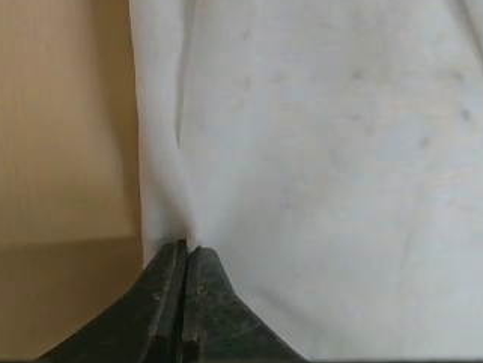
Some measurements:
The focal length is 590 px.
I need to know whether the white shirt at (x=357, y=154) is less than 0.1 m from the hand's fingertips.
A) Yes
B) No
A
